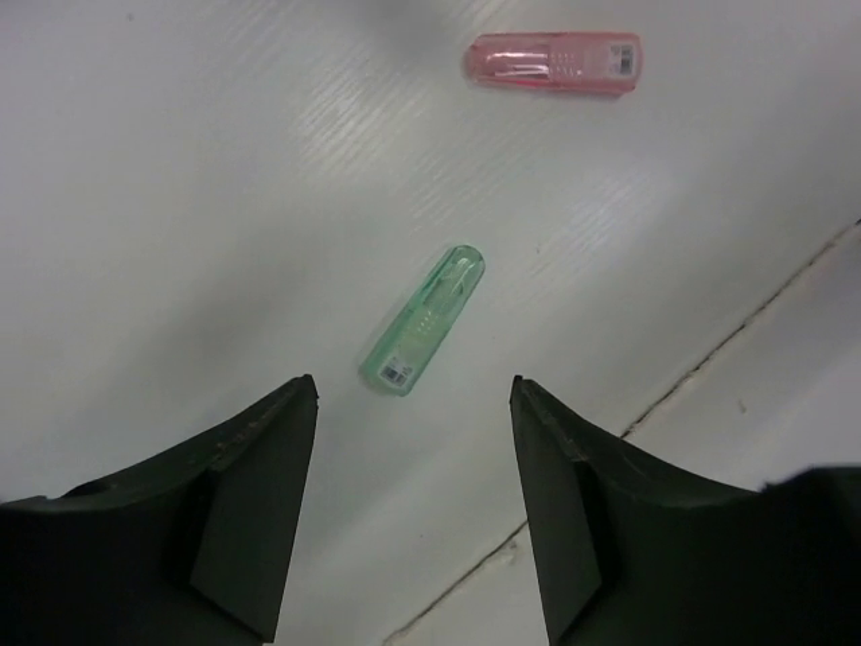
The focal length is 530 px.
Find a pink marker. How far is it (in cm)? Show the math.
Position in the image: (575, 61)
Opposite edges: (467, 54), (640, 65)
Size in the image = √((640 − 467)² + (65 − 54)²) = 173 px
True size ≈ 8.3 cm
Distance from the camera = focal length × true size / size in the image = 530 × 8.3 / 173 = 25.4 cm
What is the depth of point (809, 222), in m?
0.304
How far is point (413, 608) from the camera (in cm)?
31.4
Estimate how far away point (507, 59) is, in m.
0.244
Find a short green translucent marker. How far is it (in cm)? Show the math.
Position in the image: (401, 353)
Opposite edges: (378, 388), (473, 249)
Size in the image = √((473 − 378)² + (388 − 249)²) = 168 px
True size ≈ 8.6 cm
Distance from the camera = focal length × true size / size in the image = 530 × 8.6 / 168 = 27.1 cm
